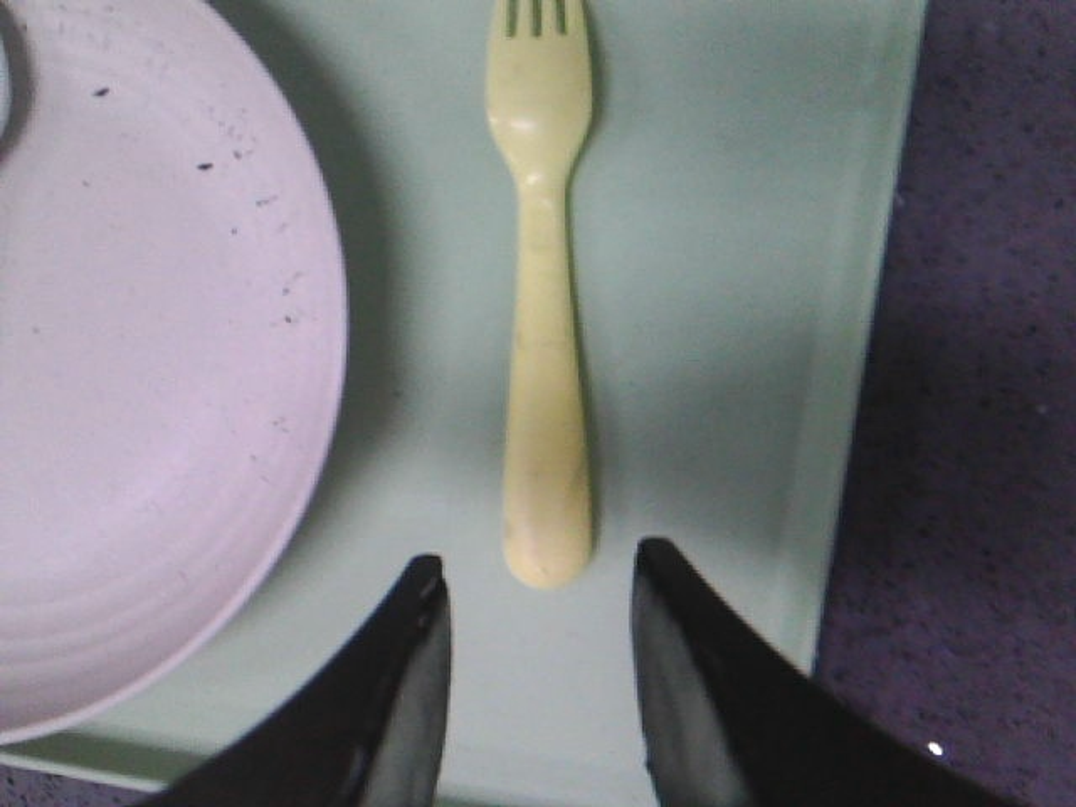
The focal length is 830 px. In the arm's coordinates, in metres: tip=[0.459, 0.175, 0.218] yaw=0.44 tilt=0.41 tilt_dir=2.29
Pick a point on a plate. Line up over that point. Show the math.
Plate: pixel (174, 323)
Spot straight below the gripper: (594, 525)
Gap right in the image ≈ -0.105 m
Gap up in the image ≈ 0.053 m
Image right, in the arm's axes = (cos(yaw), sin(yaw)) = (cos(0.44), sin(0.44)) = (0.905, 0.426)
Image up, in the arm's axes = (-sin(yaw), cos(yaw)) = (-0.426, 0.905)
Move = gap right × image right + gap up × image up = -0.105 × (0.905, 0.426) + 0.053 × (-0.426, 0.905) = (-0.118, 0.003) m
Goal = tip + move = (0.459, 0.175) + (-0.118, 0.003) = (0.341, 0.178) m
Length of the move = √((-0.118)² + 0.003²) = 0.118 m
Lined up already (within 0.02 m)? 0.118 ≥ 0.02, so no
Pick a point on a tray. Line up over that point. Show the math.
Tray: pixel (737, 168)
Spot straight below the gripper: (594, 525)
Gap right in the image ≈ 0.037 m
Gap up in the image ≈ 0.089 m
Image right, in the arm's axes = (cos(yaw), sin(yaw)) = (cos(0.44), sin(0.44)) = (0.905, 0.426)
Image up, in the arm's axes = (-sin(yaw), cos(yaw)) = (-0.426, 0.905)
Move = gap right × image right + gap up × image up = 0.037 × (0.905, 0.426) + 0.089 × (-0.426, 0.905) = (-0.004, 0.096) m
Goal = tip + move = (0.459, 0.175) + (-0.004, 0.096) = (0.455, 0.271) m
Length of the move = √((-0.004)² + 0.096²) = 0.096 m
Lined up already (within 0.02 m)? 0.096 ≥ 0.02, so no
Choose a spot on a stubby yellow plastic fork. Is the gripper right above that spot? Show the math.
Stubby yellow plastic fork: pixel (540, 101)
Spot straight below the gripper: (594, 525)
Gap right in the image ≈ -0.011 m
Gap up in the image ≈ 0.104 m
Image right, in the arm's axes = (cos(yaw), sin(yaw)) = (cos(0.44), sin(0.44)) = (0.905, 0.426)
Image up, in the arm's axes = (-sin(yaw), cos(yaw)) = (-0.426, 0.905)
Move = gap right × image right + gap up × image up = -0.011 × (0.905, 0.426) + 0.104 × (-0.426, 0.905) = (-0.054, 0.089) m
Goal = tip + move = (0.459, 0.175) + (-0.054, 0.089) = (0.405, 0.264) m
Length of the move = √((-0.054)² + 0.089²) = 0.104 m
Lined up (within 0.02 m)? 0.104 ≥ 0.02, so no
